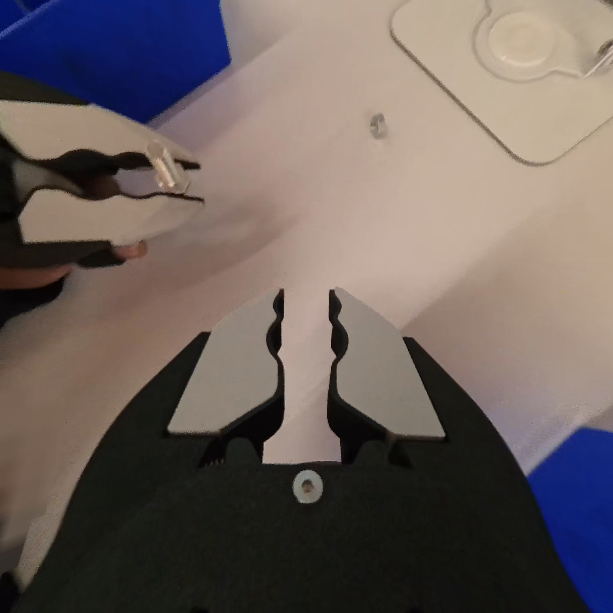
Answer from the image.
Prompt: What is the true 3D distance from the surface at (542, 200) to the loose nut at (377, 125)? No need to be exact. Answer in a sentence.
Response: From the surface at (542, 200) to the loose nut at (377, 125) it is 0.17 metres.

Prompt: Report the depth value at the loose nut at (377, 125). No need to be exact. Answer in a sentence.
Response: The distance from the camera to the loose nut at (377, 125) comes out to 0.25 metres.

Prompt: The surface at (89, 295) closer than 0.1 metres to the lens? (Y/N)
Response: N

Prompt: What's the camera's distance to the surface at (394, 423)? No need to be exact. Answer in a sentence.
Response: Along the camera's viewing axis, the surface at (394, 423) is 0.06 metres out.

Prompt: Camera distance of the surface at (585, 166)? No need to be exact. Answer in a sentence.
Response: From the lens, the surface at (585, 166) is about 0.24 metres away.

